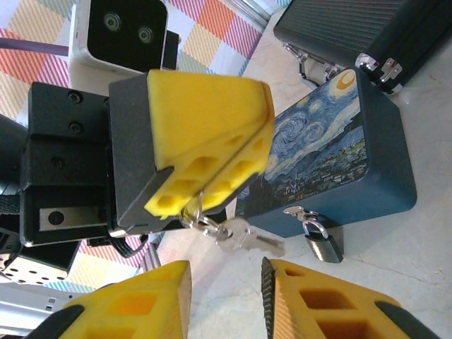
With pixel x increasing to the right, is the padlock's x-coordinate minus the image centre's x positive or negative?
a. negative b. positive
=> b
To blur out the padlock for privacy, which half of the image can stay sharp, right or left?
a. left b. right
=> a
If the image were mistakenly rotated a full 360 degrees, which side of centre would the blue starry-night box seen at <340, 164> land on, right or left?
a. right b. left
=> a
